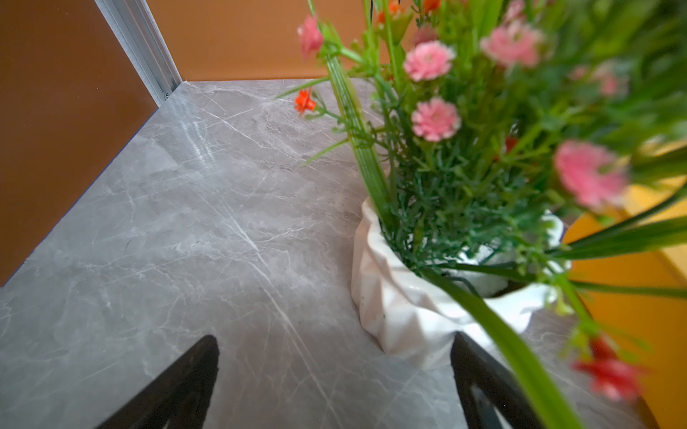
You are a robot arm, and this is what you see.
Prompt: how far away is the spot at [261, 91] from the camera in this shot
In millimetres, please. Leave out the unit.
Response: 348

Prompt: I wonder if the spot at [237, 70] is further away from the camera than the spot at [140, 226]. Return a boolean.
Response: true

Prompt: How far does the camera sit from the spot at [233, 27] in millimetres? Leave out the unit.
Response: 359

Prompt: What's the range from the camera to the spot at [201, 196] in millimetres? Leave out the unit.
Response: 227

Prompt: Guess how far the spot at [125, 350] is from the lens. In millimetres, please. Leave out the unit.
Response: 149

